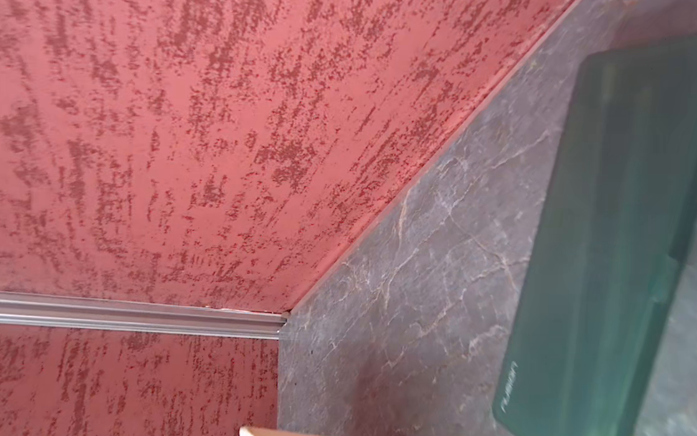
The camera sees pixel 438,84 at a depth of 0.351m.
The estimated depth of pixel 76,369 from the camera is 0.667m.
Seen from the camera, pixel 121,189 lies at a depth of 0.455m.
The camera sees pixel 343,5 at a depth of 0.294m.
